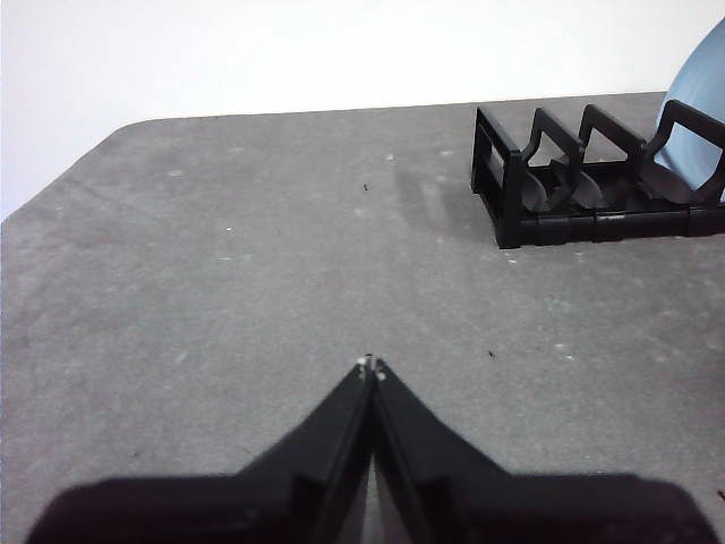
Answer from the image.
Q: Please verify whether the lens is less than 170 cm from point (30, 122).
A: Yes.
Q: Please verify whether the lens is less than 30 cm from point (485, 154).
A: No.
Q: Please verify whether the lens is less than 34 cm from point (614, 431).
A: Yes.
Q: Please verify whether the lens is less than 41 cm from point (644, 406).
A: Yes.
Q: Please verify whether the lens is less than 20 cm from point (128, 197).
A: No.
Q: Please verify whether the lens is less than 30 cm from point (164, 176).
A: No.
